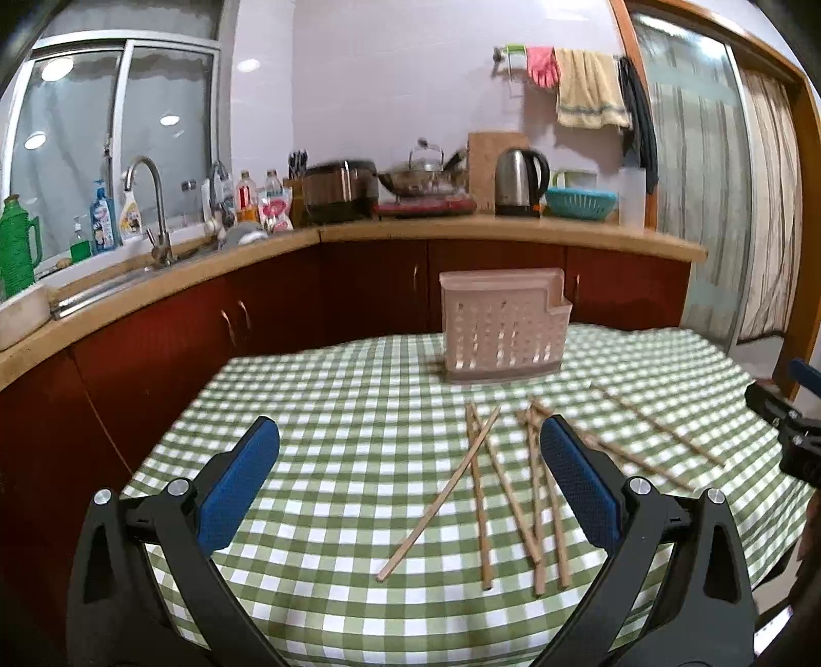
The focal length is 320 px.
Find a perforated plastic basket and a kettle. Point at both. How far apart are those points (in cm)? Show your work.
Perforated plastic basket: at (506, 320), depth: about 40.7 cm
Kettle: at (523, 183), depth: about 86.3 cm
Gap across the image: about 49.6 cm
Depth gap = 86.3 - 40.7 = 45.6 cm
Total distance = sqrt(gap across the image^2 + depth gap^2) = sqrt(49.6^2 + 45.6^2) = 67.4 cm
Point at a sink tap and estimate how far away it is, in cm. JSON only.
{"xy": [160, 251], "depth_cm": 78.8}
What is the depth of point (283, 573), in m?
0.189
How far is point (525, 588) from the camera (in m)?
0.171
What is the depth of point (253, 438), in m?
0.092
